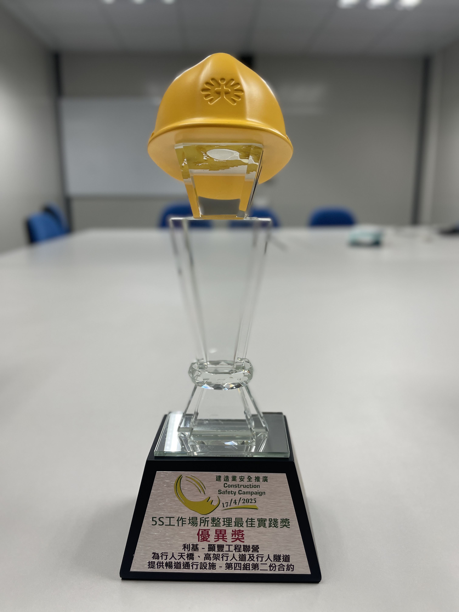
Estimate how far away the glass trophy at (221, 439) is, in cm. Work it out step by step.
Edges: (231, 56), (221, 579)
True size ≈ 34.7 cm
Size in pixels = √((231 - 221)² + (579 - 56)²) = 523 px
Focal length ≈ 460 px
Distance = focal length · true size / size in pixels = 460 · 34.7 / 523 = 30.5 cm
